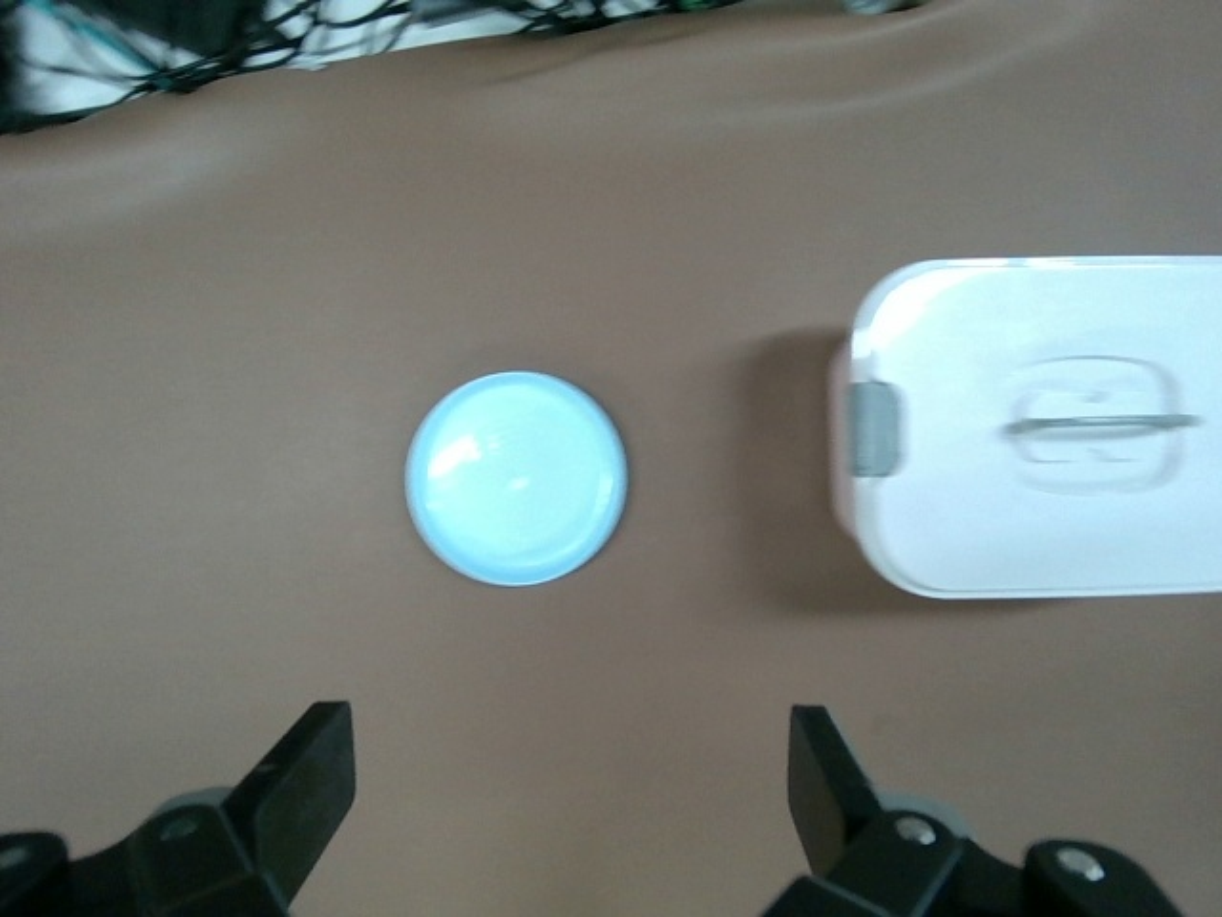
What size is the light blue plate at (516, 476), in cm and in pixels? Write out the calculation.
Actual size ≈ 19.2 cm
Edges: (405, 479), (625, 479)
Size in pixels = 625 - 405 = 220 px
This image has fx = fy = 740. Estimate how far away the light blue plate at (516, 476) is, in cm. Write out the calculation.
Distance from the camera = focal length · actual size / size in pixels = 740 · 19.2 / 220 = 64.6 cm
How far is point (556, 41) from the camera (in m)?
0.661
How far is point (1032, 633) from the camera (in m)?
0.670
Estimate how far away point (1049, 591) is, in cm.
51.7
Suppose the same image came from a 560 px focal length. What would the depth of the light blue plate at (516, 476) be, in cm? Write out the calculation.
Distance from the camera = focal length · actual size / size in pixels = 560 · 19.2 / 220 = 48.9 cm
